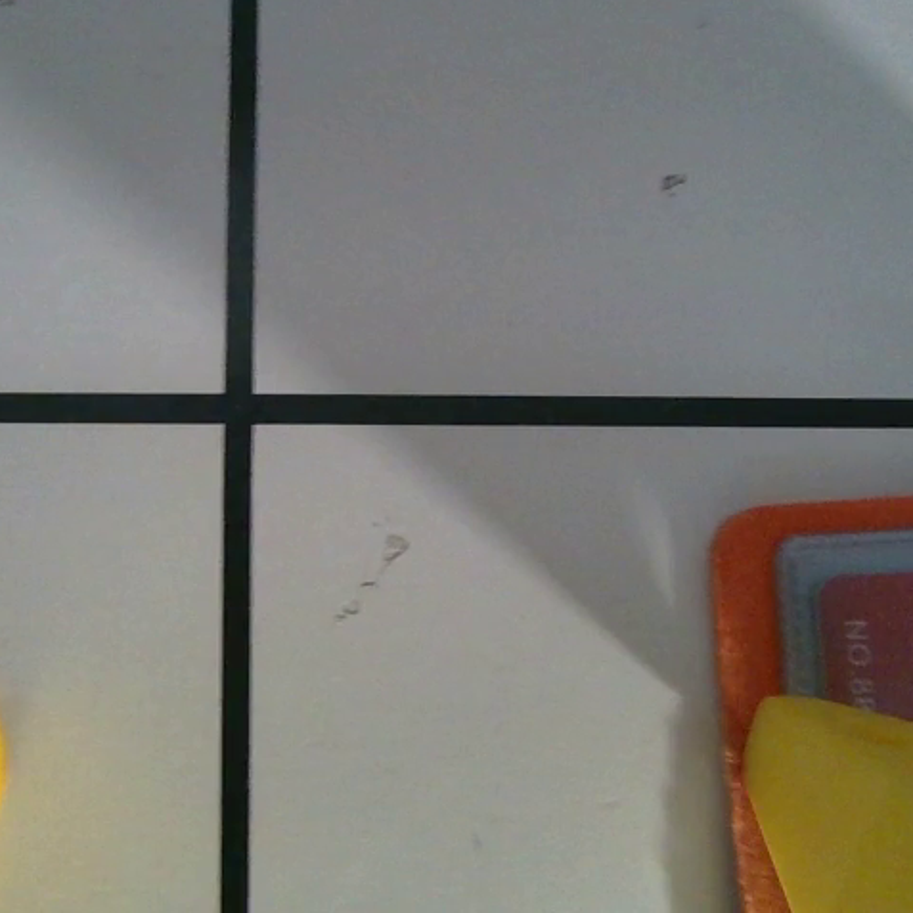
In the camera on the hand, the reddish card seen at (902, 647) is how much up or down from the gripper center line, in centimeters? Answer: I'd say 0.9 centimeters up.
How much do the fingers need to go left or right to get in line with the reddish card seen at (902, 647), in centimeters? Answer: Approximately 6.7 centimeters right.
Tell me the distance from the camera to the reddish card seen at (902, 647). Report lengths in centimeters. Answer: About 9.5 centimeters from the camera.
